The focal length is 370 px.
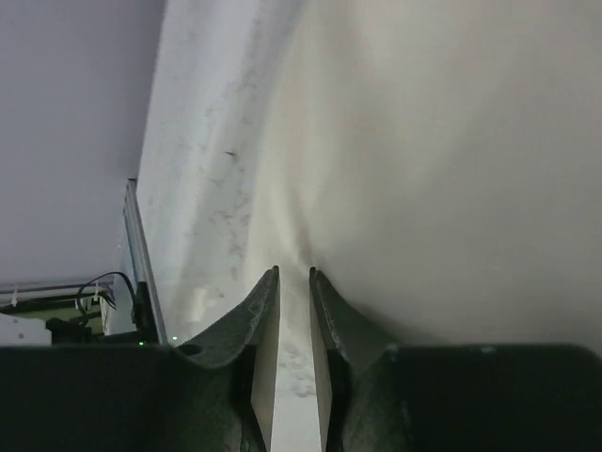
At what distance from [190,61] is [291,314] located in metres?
0.274

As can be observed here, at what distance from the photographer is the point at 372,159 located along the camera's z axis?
0.496ft

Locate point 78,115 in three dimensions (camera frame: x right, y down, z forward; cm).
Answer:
(-33.2, -16.8, 54.7)

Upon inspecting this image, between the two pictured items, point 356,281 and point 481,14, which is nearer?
point 481,14

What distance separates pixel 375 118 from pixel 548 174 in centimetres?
7.0

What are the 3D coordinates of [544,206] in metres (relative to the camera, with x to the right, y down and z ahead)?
(0.066, -0.005, 0.098)

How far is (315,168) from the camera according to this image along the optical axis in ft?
0.605

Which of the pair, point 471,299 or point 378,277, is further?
point 378,277

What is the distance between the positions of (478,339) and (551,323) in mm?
23

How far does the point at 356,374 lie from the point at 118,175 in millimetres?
698

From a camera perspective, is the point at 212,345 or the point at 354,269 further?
the point at 354,269

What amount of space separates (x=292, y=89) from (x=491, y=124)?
119mm

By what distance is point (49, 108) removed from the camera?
52.4cm

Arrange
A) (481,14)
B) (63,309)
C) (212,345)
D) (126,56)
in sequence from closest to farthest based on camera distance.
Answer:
(212,345), (481,14), (126,56), (63,309)

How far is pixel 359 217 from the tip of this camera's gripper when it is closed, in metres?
0.038

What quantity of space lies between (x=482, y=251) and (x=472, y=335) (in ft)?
0.088

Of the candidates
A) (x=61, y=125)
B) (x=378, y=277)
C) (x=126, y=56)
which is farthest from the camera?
(x=61, y=125)

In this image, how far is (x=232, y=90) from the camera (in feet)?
0.882

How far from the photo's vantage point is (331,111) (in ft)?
0.568

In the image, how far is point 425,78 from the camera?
0.129 metres

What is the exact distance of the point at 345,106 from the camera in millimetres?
165

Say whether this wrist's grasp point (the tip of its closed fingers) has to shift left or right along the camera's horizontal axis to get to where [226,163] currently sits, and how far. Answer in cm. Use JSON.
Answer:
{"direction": "left", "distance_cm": 5.4}

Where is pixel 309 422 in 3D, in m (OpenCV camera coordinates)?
(0.006, 0.103, 0.192)

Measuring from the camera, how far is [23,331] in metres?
0.376

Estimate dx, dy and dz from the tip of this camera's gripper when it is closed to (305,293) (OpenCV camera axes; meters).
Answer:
(0.005, 0.014, 0.043)

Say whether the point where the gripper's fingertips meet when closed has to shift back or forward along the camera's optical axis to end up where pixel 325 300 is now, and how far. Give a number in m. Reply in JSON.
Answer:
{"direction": "back", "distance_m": 0.041}

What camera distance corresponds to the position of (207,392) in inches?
1.82
